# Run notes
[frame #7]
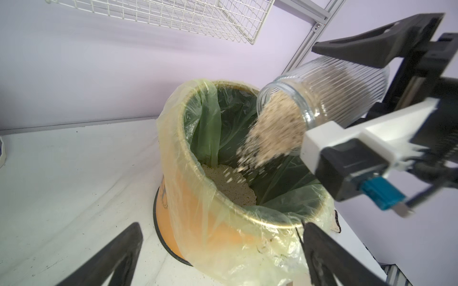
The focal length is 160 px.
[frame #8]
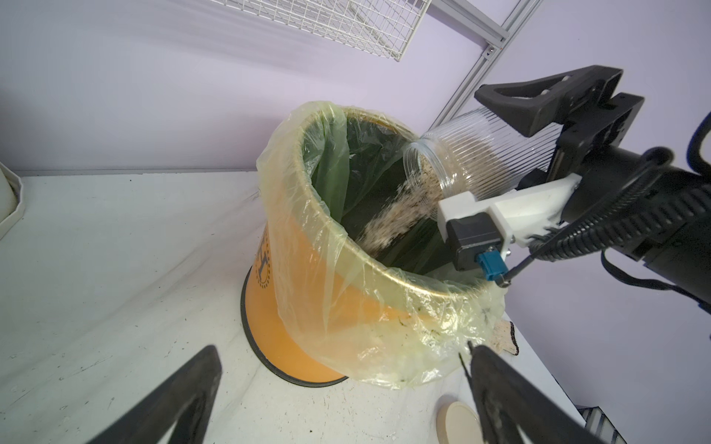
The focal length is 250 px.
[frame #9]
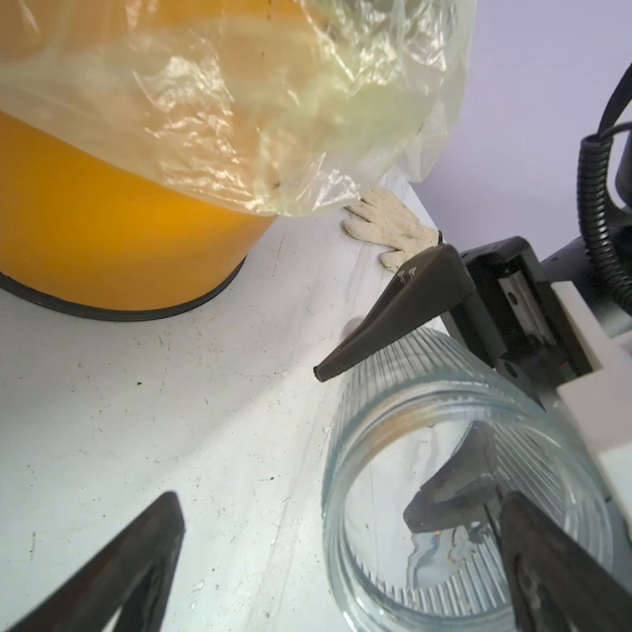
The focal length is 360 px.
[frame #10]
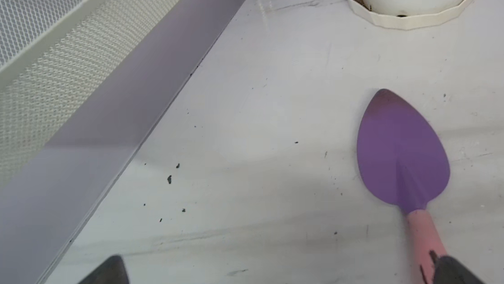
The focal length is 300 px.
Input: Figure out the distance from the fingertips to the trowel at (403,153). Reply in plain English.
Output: About 7.6 inches straight-line.
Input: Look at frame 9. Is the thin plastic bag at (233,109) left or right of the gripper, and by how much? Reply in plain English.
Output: I'd say 1.3 inches to the left.
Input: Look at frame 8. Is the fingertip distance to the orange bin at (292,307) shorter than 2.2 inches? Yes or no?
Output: no
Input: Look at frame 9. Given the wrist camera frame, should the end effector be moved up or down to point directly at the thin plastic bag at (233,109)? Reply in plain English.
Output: Up, in its own frame.
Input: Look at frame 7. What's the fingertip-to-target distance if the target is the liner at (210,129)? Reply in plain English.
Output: 8.7 inches from the fingertips.
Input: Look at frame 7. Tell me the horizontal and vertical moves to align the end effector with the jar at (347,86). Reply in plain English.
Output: 4.2 inches to the right and 2.5 inches up should do it.
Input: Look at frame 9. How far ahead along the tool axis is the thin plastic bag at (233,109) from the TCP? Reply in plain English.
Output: The thin plastic bag at (233,109): 2.0 inches.
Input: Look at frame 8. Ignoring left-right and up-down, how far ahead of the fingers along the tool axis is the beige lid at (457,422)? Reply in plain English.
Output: Roughly 6.0 inches.
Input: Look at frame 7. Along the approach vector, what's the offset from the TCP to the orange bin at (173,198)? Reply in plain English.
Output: That'd be 2.5 inches.
